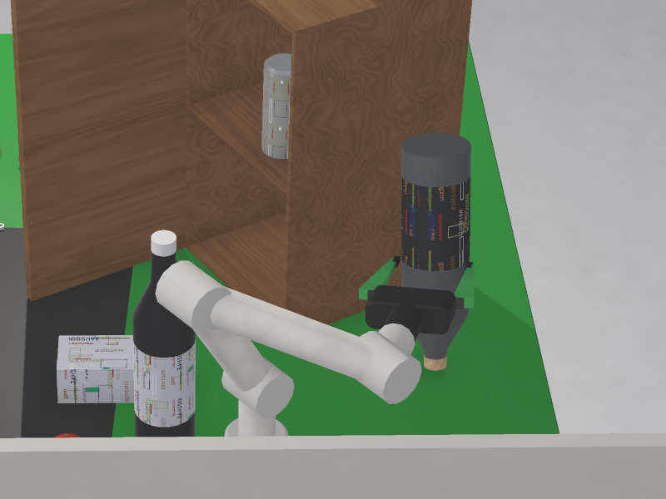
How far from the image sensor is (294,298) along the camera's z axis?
2704mm

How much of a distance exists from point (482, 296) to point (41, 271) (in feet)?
2.000

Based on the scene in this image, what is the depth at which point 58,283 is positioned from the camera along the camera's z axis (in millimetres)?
2793

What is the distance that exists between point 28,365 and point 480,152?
840 millimetres

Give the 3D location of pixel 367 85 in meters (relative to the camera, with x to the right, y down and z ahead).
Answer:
(0.044, -0.208, 2.580)

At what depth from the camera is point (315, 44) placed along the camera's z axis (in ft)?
8.174

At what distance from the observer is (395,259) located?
2.615m

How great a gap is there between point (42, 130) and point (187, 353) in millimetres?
382

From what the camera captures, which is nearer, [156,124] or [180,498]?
[180,498]

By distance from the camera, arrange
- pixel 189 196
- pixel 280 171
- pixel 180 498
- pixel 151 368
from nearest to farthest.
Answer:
pixel 180 498 → pixel 151 368 → pixel 280 171 → pixel 189 196

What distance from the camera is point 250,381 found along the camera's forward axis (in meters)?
2.437

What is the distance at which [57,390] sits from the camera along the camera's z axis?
8.641 ft

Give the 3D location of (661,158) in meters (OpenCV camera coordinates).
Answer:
(0.752, -0.209, 4.668)

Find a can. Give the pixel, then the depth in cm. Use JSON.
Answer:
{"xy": [276, 106], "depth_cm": 260.7}

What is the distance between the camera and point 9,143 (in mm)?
3107

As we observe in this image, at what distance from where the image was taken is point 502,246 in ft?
9.647

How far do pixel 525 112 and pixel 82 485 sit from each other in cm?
292.5

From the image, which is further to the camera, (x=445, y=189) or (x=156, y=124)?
(x=156, y=124)
